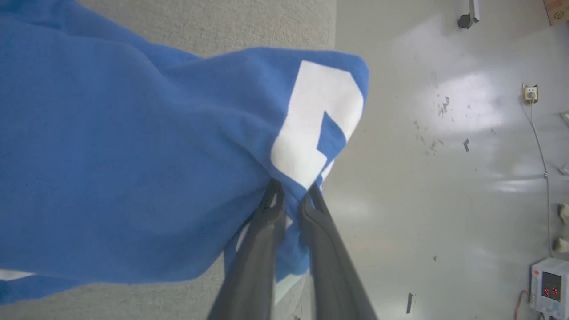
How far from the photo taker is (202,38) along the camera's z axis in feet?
0.542

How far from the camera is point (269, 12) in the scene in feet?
0.640

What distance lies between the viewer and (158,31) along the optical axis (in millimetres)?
152

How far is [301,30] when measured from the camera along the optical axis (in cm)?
21.2

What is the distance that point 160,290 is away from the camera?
151mm

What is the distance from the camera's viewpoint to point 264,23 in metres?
0.191

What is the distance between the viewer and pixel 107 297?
14.0 centimetres

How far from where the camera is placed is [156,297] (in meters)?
0.150
